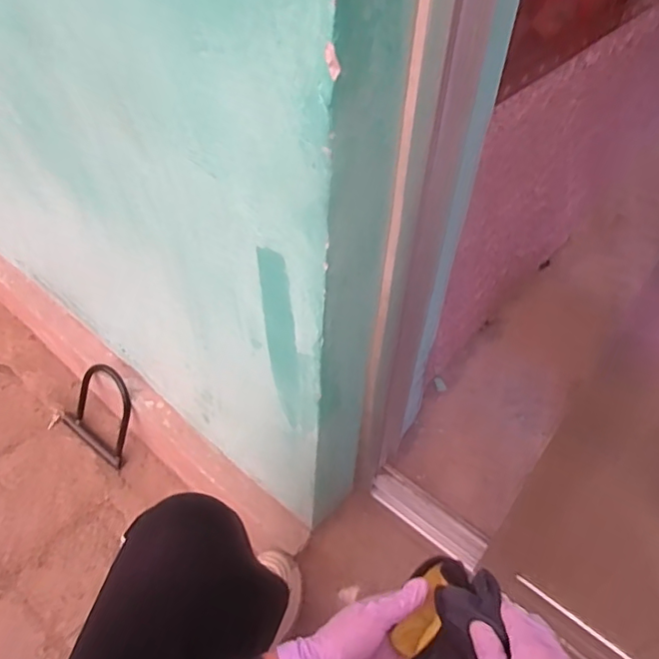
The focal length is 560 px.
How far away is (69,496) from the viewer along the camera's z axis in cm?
110.5

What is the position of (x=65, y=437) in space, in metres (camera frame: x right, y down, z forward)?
(-0.570, 0.234, 1.210)

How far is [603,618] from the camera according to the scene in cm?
73.9

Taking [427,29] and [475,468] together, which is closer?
[427,29]

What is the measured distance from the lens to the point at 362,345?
66.7 cm

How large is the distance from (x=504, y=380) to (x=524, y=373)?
0.180 feet

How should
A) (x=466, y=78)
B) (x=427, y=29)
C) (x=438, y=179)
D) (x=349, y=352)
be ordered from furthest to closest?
(x=349, y=352), (x=438, y=179), (x=466, y=78), (x=427, y=29)

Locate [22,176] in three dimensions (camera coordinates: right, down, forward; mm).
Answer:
(-506, -253, 924)

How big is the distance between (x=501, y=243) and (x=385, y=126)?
0.696 m

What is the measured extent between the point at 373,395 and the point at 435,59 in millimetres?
442

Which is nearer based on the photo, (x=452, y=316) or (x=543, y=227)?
(x=452, y=316)

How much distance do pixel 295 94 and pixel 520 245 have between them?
2.955 feet

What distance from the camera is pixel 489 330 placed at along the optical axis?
1.250 metres

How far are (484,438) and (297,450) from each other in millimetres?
436

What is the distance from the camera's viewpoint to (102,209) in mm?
798

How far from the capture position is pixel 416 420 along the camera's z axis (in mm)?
1084

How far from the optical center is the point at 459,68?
1.534 ft

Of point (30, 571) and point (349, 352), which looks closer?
point (349, 352)

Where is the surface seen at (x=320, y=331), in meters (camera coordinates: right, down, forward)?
(-0.010, 0.003, 0.569)

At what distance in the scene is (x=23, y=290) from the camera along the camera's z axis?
130.0 centimetres

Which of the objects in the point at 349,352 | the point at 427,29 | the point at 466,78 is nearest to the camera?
the point at 427,29

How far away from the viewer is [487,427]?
107.5 centimetres

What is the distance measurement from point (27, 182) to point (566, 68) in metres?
0.894
